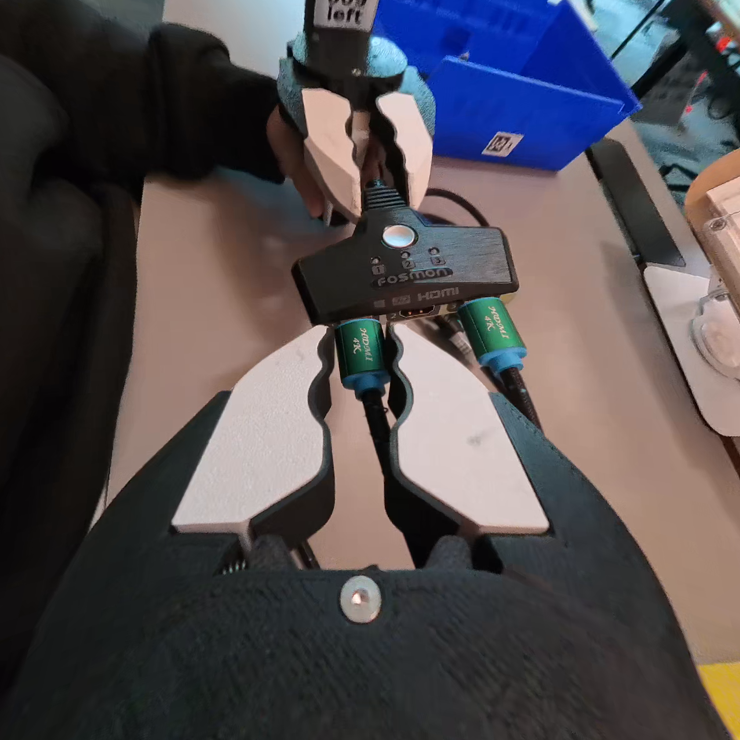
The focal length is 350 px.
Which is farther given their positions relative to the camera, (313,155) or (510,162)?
(510,162)

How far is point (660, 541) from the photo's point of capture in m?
0.33

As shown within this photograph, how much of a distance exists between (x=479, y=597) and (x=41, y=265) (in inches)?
8.91

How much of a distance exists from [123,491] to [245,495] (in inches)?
0.94

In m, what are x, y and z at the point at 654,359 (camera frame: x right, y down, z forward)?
(0.329, -0.014, 0.421)

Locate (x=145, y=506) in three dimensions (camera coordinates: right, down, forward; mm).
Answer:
(-42, 25, 66)

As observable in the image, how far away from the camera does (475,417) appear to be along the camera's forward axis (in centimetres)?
8.8

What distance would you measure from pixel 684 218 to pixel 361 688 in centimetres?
78.9

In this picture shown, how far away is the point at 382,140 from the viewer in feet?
0.68

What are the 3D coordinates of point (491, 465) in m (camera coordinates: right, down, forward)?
(0.025, 0.020, 0.076)

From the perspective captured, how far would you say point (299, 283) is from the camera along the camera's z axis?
0.15m

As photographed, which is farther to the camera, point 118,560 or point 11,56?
point 11,56

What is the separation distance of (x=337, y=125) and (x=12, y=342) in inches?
7.58

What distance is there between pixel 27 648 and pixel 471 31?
0.72 metres

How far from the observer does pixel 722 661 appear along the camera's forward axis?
31.0 cm

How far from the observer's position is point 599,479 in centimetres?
33.1

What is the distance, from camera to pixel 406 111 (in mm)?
203

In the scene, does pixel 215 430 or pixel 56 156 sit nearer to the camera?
pixel 215 430

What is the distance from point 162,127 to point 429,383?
296 mm

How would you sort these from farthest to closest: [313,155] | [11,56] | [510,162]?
[510,162] > [11,56] > [313,155]

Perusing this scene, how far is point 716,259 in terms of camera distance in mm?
367

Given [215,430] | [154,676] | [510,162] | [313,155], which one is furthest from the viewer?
[510,162]

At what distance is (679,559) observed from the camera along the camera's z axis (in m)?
0.33
